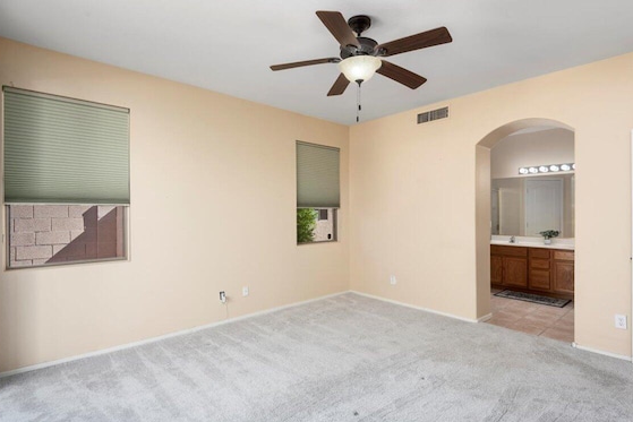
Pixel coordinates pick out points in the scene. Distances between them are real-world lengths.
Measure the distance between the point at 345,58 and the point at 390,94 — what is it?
6.18 ft

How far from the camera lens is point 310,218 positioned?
18.0ft

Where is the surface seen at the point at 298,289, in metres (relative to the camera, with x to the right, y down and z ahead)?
(-0.25, 1.12, 4.99)

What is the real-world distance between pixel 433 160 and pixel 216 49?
293 cm

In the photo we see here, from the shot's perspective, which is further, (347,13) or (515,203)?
(515,203)

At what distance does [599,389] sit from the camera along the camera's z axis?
8.24 feet

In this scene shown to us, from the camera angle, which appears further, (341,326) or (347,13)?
(341,326)

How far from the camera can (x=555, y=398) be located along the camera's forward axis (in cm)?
240

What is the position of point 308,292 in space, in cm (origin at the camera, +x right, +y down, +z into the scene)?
(-11, 120, 512)

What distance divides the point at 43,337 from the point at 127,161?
68.2 inches

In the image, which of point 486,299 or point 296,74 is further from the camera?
point 486,299

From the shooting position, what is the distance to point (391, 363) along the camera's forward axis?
303 cm

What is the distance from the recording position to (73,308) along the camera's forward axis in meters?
3.23

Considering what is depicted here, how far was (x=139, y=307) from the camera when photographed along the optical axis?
360cm

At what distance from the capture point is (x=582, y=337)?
3.29m

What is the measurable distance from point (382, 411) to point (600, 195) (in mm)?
2834

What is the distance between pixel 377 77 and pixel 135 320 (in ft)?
11.6

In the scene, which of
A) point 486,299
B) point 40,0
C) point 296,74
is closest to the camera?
point 40,0

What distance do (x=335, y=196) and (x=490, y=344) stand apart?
3.02 metres

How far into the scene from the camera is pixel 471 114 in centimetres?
415

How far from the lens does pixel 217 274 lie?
13.7 ft

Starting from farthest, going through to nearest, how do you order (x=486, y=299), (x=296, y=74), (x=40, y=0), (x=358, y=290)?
(x=358, y=290)
(x=486, y=299)
(x=296, y=74)
(x=40, y=0)

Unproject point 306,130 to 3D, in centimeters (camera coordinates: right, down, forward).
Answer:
(-14, -118, 513)
